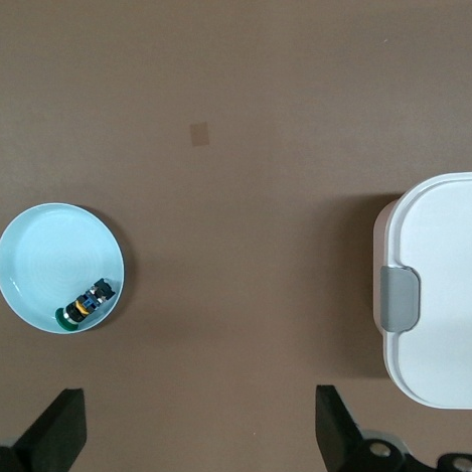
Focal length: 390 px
the white lid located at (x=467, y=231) lateral offset from jaws (cm; positive means left):
-23.6
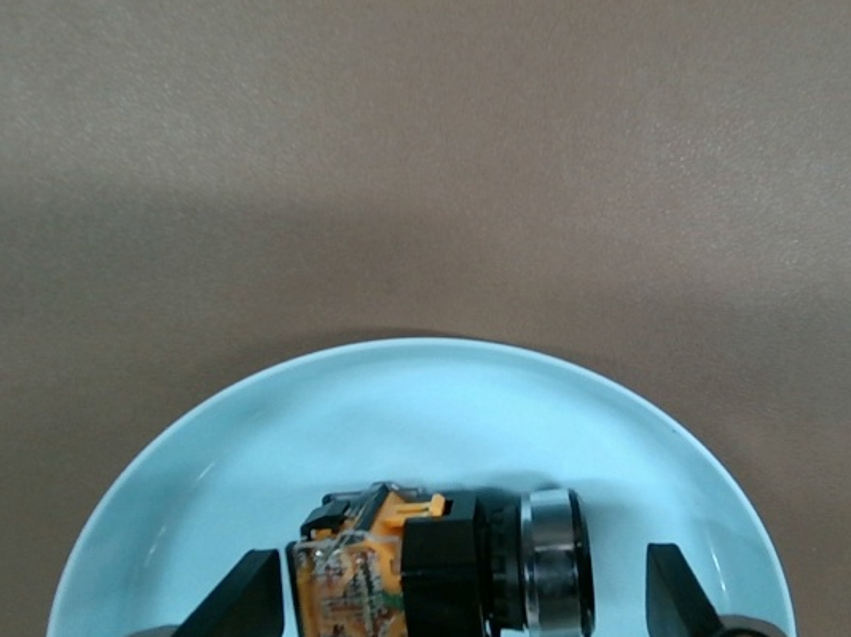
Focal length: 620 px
the light blue plate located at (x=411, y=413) lateral offset from jaws (cm; positive means left):
+1.4
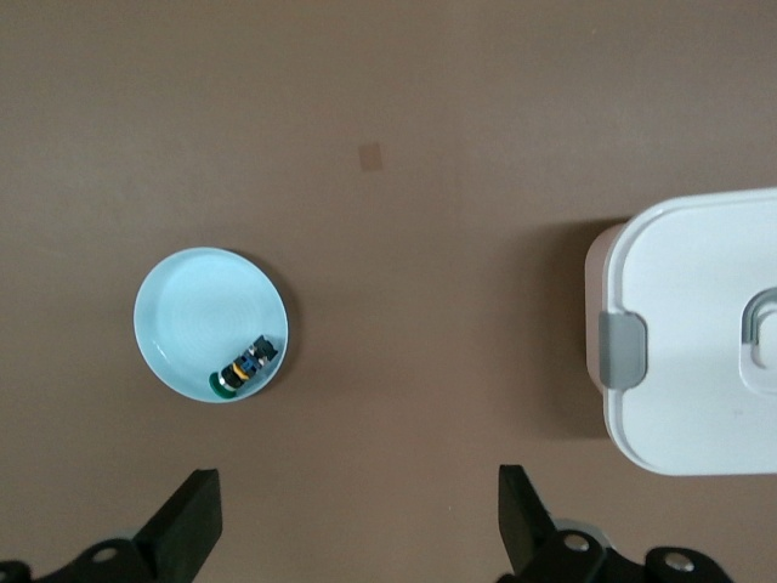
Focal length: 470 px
the white lid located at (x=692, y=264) lateral offset from jaws (cm; positive means left):
-24.6
